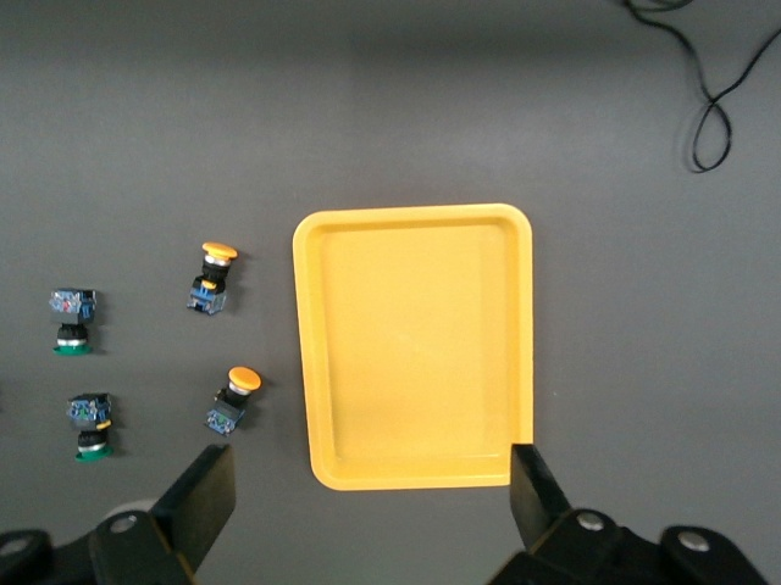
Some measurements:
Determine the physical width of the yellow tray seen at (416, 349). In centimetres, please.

26.4 centimetres

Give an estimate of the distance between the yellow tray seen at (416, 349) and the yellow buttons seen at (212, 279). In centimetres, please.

25.0 centimetres

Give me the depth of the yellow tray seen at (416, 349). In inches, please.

22.4 inches

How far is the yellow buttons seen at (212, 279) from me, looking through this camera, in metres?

0.540 metres

